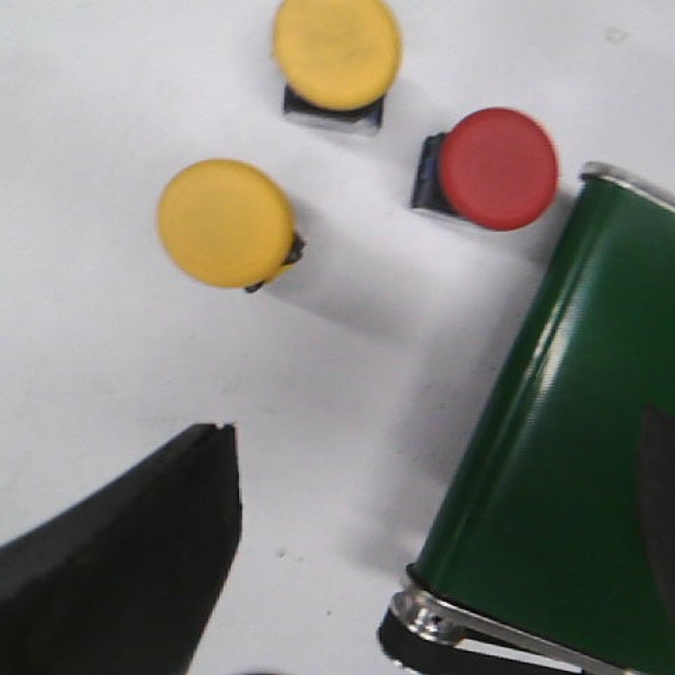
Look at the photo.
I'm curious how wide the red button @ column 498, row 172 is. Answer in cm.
About 4 cm across.

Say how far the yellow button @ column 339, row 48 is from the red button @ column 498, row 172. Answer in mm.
Around 60 mm, point to point.

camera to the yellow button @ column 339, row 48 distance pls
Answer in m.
Its depth is about 0.20 m.

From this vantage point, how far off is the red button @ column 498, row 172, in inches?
Roughly 8 in.

